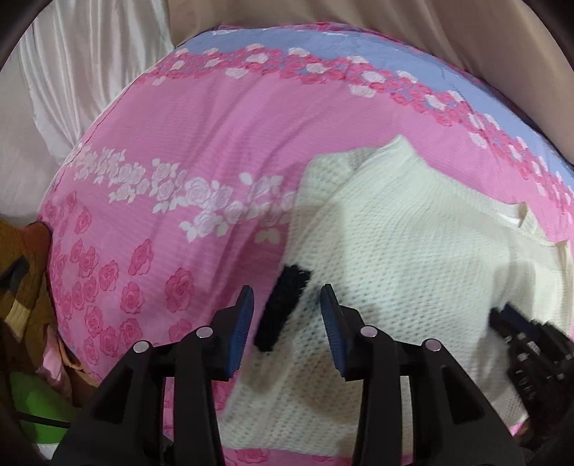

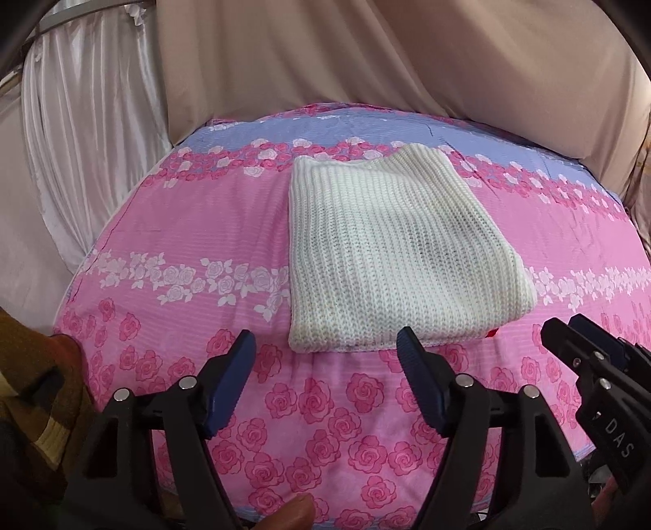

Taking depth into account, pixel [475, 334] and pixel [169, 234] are 16 inches apart.
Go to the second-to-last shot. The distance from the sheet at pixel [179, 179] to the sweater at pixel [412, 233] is 9 inches.
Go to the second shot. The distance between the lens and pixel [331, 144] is 18 inches.
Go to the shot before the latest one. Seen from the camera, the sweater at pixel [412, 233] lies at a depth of 6 inches.
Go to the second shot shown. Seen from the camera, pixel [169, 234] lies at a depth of 13 inches.
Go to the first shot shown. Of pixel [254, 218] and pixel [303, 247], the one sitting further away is pixel [254, 218].
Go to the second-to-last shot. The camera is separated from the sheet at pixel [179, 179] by 9 inches.
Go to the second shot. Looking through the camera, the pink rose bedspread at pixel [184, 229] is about 13 inches away.
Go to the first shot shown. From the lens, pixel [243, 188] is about 8 inches away.
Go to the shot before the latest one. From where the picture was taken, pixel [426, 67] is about 13 inches away.
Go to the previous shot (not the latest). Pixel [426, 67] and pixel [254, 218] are 20 inches apart.
